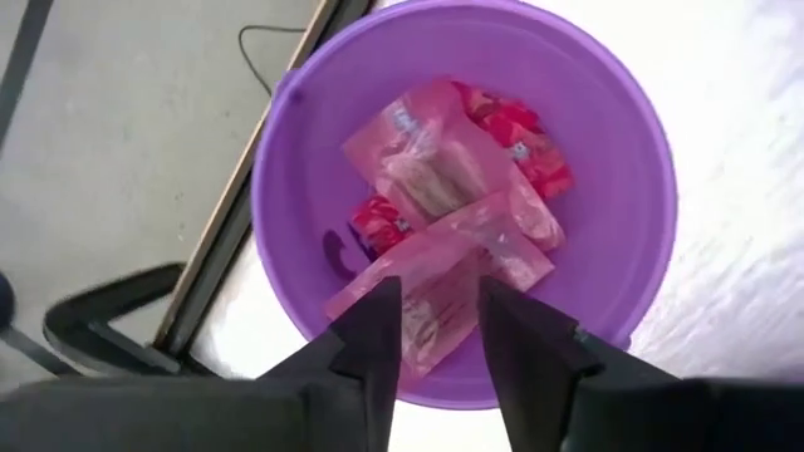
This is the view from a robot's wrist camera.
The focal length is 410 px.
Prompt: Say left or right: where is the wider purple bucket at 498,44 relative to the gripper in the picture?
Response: Right

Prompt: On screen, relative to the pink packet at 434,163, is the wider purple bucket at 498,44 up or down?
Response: Up

